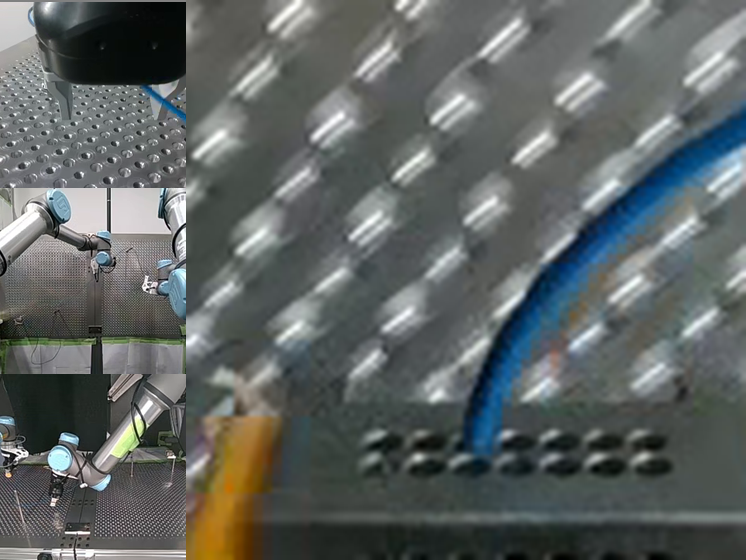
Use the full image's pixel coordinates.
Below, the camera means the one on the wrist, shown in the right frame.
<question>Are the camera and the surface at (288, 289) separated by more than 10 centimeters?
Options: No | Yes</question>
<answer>Yes</answer>
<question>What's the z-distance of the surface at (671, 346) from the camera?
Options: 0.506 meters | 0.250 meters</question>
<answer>0.250 meters</answer>
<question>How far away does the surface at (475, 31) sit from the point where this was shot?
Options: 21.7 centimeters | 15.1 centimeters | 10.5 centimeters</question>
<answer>21.7 centimeters</answer>
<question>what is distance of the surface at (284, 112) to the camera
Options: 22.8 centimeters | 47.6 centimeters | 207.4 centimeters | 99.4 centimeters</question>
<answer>22.8 centimeters</answer>
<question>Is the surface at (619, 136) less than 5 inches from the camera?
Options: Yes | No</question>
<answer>No</answer>
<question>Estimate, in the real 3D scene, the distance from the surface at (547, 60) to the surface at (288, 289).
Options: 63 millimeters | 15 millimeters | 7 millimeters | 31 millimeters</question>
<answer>63 millimeters</answer>
